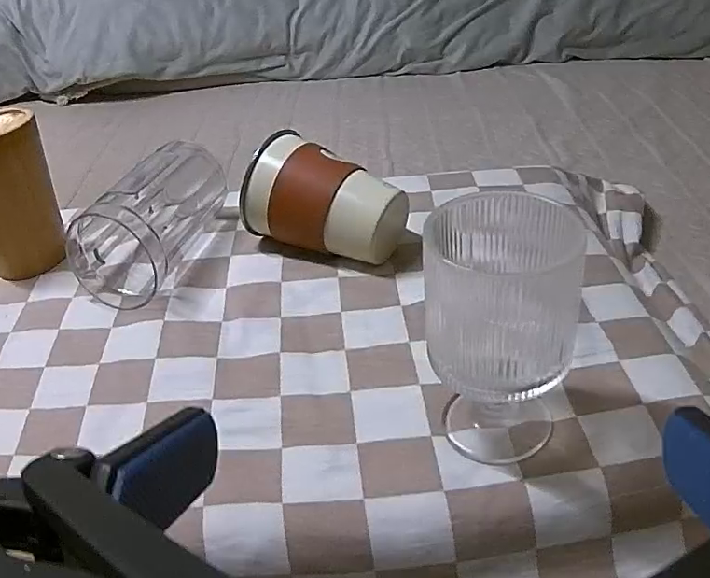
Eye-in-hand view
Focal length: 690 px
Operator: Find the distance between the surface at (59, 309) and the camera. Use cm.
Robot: 46.8 centimetres
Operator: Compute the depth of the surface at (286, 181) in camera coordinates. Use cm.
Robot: 47.1 centimetres
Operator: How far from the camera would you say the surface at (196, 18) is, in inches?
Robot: 40.2 inches
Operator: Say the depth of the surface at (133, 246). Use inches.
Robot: 20.5 inches
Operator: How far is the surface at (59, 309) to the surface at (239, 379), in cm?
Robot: 16.3 centimetres
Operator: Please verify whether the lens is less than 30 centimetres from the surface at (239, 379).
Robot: no
